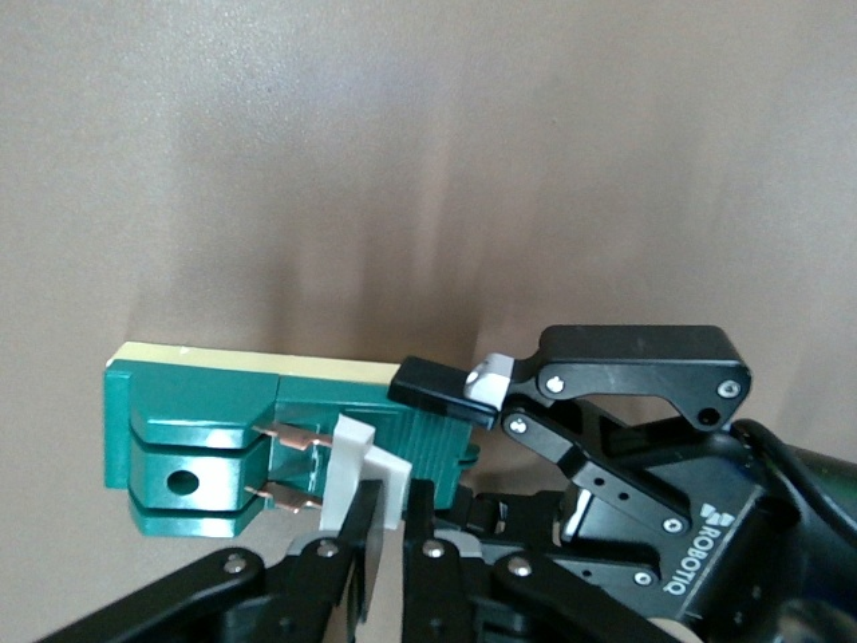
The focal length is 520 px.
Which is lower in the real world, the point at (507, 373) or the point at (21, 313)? the point at (21, 313)
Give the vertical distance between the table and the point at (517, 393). 4 centimeters
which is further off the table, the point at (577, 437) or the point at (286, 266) the point at (577, 437)
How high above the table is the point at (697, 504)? 7 centimeters
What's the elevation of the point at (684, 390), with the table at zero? 7 centimeters
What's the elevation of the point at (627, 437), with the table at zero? 5 centimeters
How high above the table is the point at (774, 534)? 8 centimeters
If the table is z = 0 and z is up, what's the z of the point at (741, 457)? 7 centimeters
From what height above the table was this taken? 18 centimeters
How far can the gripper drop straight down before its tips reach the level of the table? 5 centimeters
